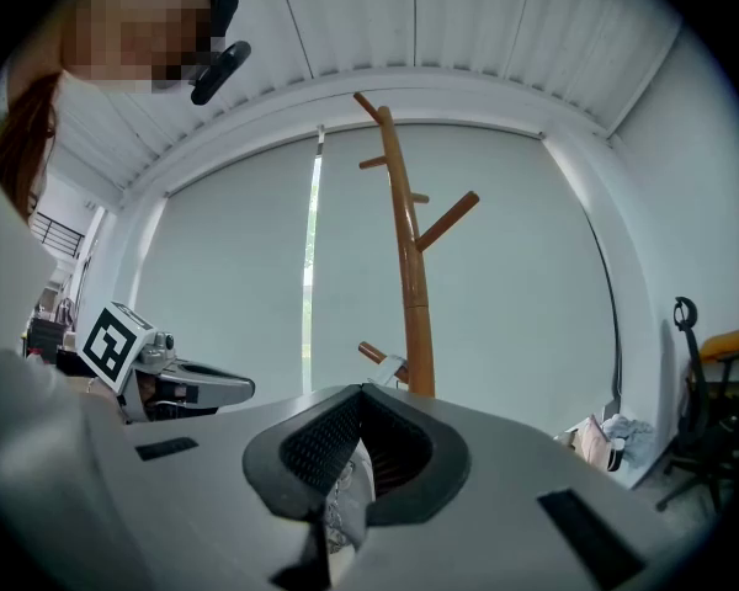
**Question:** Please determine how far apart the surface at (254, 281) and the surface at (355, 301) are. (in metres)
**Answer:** 0.518 m

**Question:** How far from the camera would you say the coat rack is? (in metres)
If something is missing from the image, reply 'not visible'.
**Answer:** 0.239 m

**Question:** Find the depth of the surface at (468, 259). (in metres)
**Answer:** 0.752 m

